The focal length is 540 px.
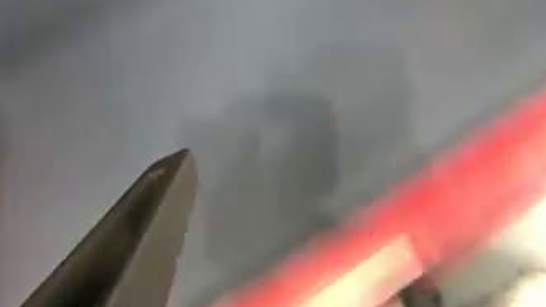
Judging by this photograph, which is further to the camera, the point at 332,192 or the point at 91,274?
the point at 332,192

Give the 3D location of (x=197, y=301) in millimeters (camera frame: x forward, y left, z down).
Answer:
(219, 30, 59)

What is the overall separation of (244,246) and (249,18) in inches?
4.16

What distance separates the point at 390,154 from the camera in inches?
9.07

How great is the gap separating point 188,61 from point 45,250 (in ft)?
0.323

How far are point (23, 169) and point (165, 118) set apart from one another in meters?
0.061

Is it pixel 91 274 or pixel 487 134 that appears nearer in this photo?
pixel 91 274

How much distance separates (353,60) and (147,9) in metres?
0.097

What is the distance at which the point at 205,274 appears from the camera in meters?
0.222

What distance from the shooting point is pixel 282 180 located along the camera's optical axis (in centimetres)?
23.1

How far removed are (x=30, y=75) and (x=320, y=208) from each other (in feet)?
0.462

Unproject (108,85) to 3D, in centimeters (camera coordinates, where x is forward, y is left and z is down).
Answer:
(25.5, 7.1, -2.9)

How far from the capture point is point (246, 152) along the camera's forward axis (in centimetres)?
23.8

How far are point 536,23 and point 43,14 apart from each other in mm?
227

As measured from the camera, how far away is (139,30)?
0.263m

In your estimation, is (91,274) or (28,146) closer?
(91,274)

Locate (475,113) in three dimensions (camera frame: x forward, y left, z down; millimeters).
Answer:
(233, -90, -18)

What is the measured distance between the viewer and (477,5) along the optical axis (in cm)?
25.0

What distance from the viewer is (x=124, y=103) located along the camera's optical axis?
0.252 metres

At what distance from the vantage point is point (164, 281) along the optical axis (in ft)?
0.358

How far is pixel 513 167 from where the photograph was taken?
249 mm
